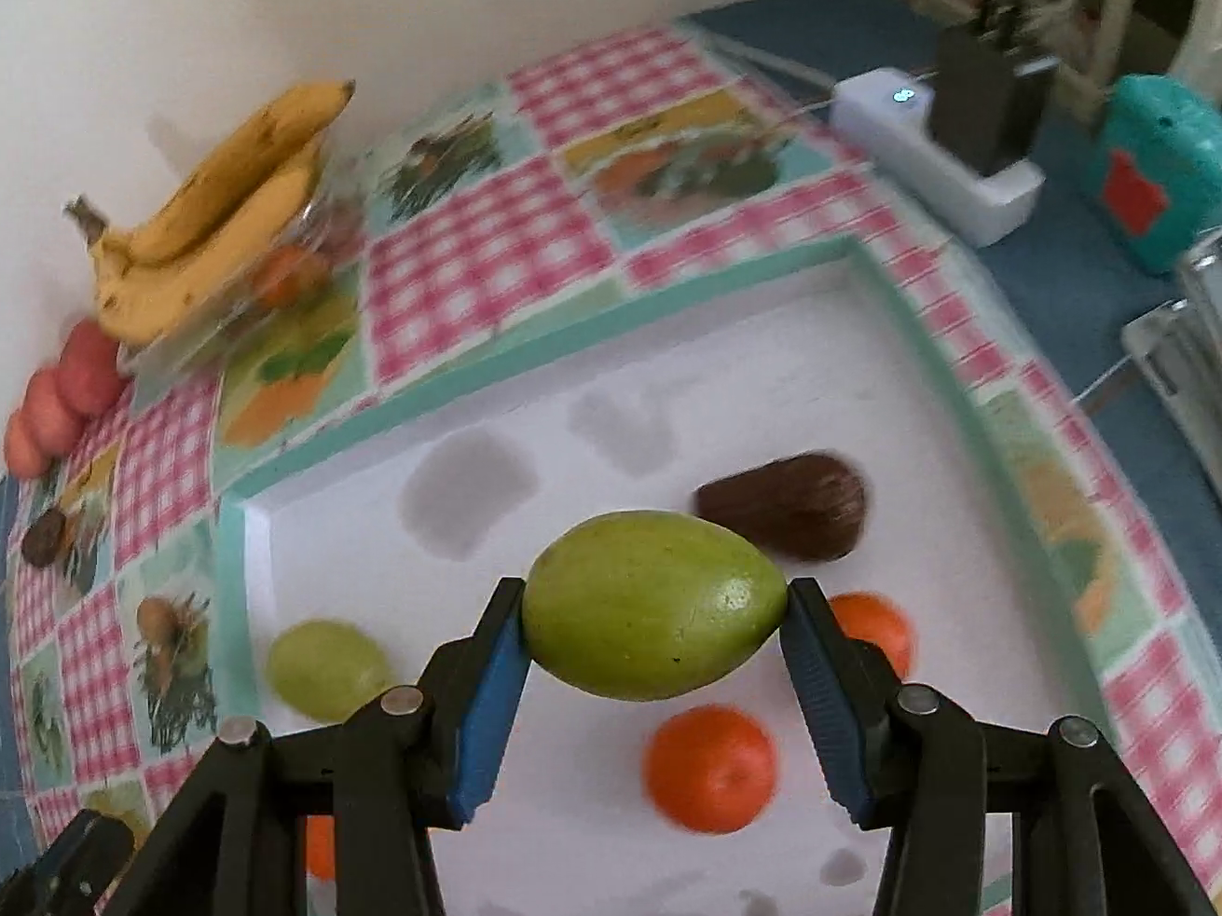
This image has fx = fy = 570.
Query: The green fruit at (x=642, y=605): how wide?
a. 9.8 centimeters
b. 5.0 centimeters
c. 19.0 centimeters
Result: b.
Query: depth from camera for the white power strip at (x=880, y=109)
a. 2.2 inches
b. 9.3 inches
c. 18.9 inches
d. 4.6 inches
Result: b.
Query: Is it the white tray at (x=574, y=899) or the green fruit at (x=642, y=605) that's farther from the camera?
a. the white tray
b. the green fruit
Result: a.
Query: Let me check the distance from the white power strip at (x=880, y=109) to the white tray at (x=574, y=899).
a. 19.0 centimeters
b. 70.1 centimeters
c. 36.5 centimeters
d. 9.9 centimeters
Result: c.
